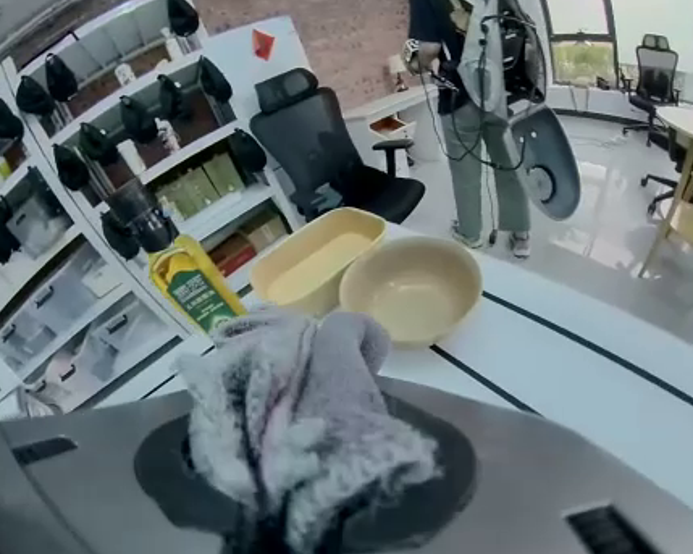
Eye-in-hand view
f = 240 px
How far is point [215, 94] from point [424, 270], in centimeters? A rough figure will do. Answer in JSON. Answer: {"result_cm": 139}
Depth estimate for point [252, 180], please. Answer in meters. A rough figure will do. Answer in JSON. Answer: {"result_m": 1.60}
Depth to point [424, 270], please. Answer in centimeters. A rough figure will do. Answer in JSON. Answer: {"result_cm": 26}
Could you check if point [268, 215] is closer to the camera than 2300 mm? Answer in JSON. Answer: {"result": true}
